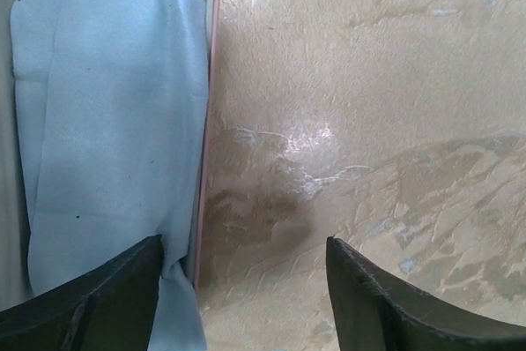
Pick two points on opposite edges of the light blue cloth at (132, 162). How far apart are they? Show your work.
Actual size: about 6.0 cm
Edge pixels: (22, 162), (199, 162)
Size in pixels = 199 - 22 = 177 px
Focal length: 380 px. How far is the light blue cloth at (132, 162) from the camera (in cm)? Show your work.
Distance from the camera = focal length * actual size / size in pixels = 380 * 6.0 / 177 = 12.9 cm
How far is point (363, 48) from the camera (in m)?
0.145
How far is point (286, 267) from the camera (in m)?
0.170
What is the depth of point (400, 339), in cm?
7.2
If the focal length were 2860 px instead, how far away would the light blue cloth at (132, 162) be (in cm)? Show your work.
Distance from the camera = focal length * actual size / size in pixels = 2860 * 6.0 / 177 = 96.9 cm
